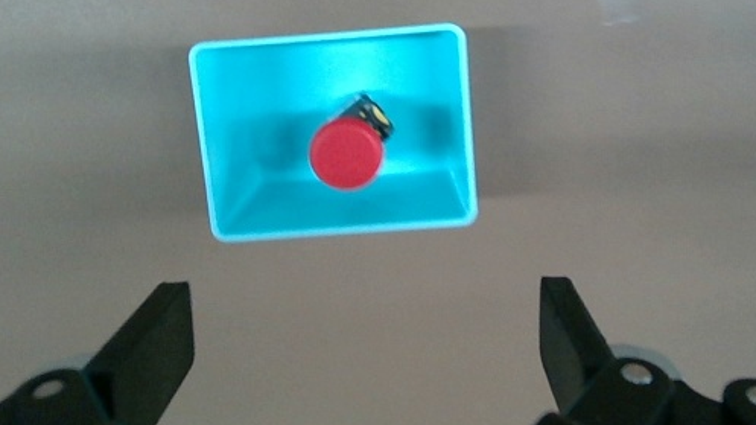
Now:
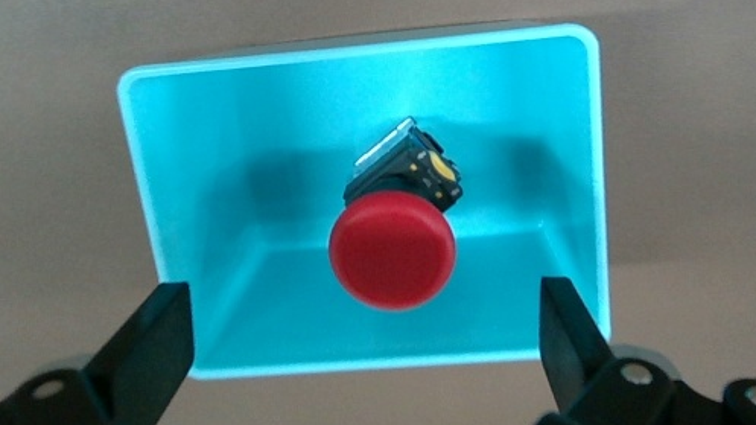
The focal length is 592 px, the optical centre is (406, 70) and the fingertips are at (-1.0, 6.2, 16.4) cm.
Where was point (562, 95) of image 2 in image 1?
[451, 71]
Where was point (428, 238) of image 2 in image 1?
[367, 146]
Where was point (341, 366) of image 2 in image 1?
[314, 231]
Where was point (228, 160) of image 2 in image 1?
[248, 114]
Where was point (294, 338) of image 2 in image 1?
[285, 220]
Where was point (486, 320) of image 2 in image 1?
[406, 209]
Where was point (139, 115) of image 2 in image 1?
[200, 73]
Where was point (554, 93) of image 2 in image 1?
[450, 73]
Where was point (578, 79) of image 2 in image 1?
[455, 60]
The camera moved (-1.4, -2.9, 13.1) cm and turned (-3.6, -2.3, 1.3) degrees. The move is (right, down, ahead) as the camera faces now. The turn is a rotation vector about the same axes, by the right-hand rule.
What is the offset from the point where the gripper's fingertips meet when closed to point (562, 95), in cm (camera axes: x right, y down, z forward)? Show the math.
In image 1: (451, 71)
Lens distortion: small
Without the rotation = (451, 71) rotated by (3.6, 2.3, -1.3) degrees = (475, 32)
Parallax in x = 475 - 562 = -87 px
Pixels from centre = 475 - 406 = 69 px
Depth = (focal length · move right - pixels from centre · move ahead) / parallax = (592 · (-1.4) - 69 · 13.1) / (-87) = (-828.8 - 903.9) / (-87) = -1732.7 / (-87) = 19.9 cm
Right of the camera = (x - centre x) · depth / focal length = (562 - 406) · 19.9 / 592 = 5.2 cm
Down from the camera = (y - centre y) · depth / focal length = (95 - 70) · 19.9 / 592 = 0.8 cm
Offset = (right, down, depth) - fingertips = (5.2, 0.8, 19.9) - (-1.0, 6.2, 16.4) = (6.2, -5.4, 3.5) cm
Between the fingers? no
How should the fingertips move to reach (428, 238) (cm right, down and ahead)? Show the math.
In image 1: (367, 146)
Lens distortion: small
Without the rotation = (367, 146) rotated by (3.6, 2.3, -1.3) degrees = (392, 109)
Parallax in y = 109 - 238 = -129 px
Pixels from centre = 109 - 70 = 39 px
Depth = (focal length · move down - pixels from centre · move ahead) / parallax = (592 · (-2.9) - 39 · 13.1) / (-129) = (-1716.8 - 510.9) / (-129) = -2227.7 / (-129) = 17.3 cm
Right of the camera = (x - centre x) · depth / focal length = (428 - 406) · 17.3 / 592 = 0.6 cm
Down from the camera = (y - centre y) · depth / focal length = (238 - 70) · 17.3 / 592 = 4.9 cm
Offset = (right, down, depth) - fingertips = (0.6, 4.9, 17.3) - (-1.0, 6.2, 16.4) = (1.6, -1.3, 0.9) cm
Between the fingers? maybe
